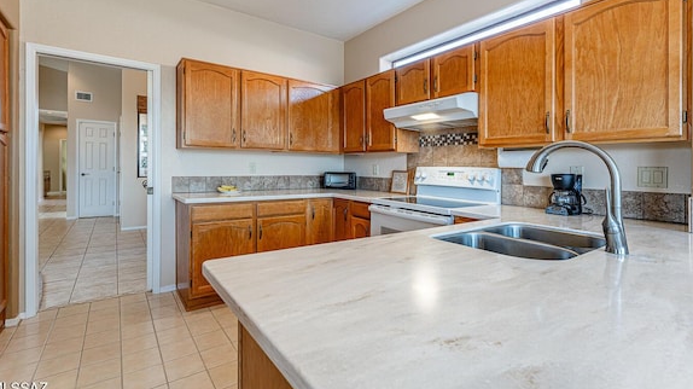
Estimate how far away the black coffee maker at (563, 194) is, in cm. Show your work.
Endpoints: (565, 173), (565, 215)
Real size ≈ 25.8 cm
Size in the image = 215 - 173 = 42 px
Focal length ≈ 330 px
Depth = focal length × real size / size in the image = 330 × 25.8 / 42 = 202.7 cm
